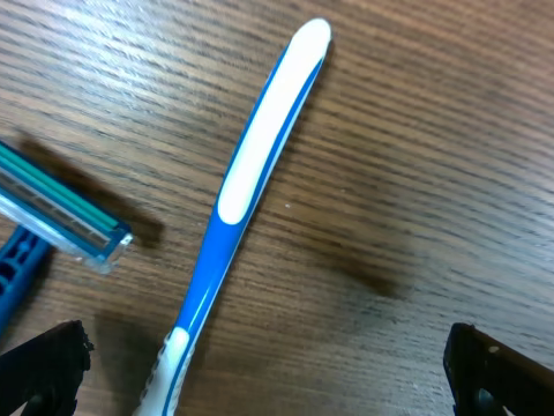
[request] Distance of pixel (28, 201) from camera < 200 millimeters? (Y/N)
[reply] Y.
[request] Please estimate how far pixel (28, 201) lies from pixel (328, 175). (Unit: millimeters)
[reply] 70 millimeters.
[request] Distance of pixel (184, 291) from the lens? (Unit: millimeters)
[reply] 103 millimeters.
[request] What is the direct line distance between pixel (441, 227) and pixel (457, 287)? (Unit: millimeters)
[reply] 20 millimeters.
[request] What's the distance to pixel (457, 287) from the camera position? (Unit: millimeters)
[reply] 109 millimeters.
